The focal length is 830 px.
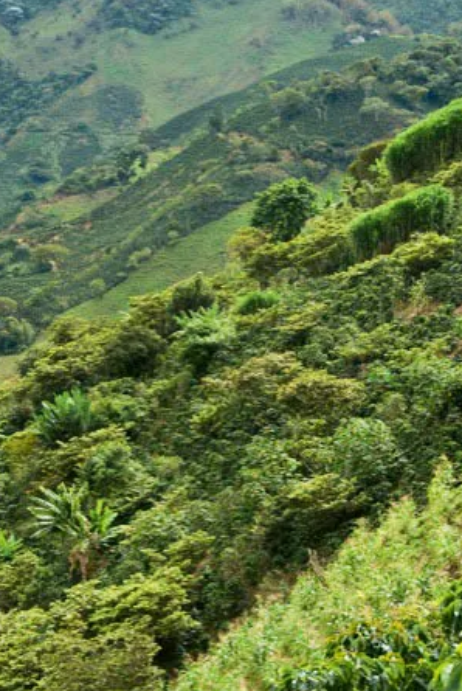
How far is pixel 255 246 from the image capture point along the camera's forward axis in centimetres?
3346

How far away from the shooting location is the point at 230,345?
862 inches

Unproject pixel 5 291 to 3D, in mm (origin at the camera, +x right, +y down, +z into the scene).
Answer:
(-19783, -4754, 72030)

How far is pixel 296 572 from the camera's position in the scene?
42.1 ft

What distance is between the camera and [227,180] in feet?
234

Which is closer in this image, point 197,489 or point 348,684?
point 348,684

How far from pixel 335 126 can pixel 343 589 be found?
7142 cm

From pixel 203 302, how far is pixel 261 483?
13.6m

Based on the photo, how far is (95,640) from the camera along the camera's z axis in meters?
11.9

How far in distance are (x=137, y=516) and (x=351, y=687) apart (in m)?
11.9

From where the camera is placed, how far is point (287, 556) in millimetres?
13246

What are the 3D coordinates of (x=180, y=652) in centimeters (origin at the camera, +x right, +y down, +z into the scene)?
(-76, 466, 1245)

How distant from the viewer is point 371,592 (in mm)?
9443

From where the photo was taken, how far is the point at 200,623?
12.6 m

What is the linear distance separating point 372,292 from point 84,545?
967 centimetres

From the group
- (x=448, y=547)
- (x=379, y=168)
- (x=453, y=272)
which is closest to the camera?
(x=448, y=547)

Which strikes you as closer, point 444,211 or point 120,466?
point 120,466

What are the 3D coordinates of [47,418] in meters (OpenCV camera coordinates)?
(-4.73, 1.88, 21.11)

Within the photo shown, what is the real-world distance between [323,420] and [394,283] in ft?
20.5

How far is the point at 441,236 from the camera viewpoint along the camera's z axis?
2167cm

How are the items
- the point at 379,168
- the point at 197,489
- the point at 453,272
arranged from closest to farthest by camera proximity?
1. the point at 197,489
2. the point at 453,272
3. the point at 379,168

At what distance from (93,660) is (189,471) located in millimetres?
6304

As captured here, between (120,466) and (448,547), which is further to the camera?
(120,466)
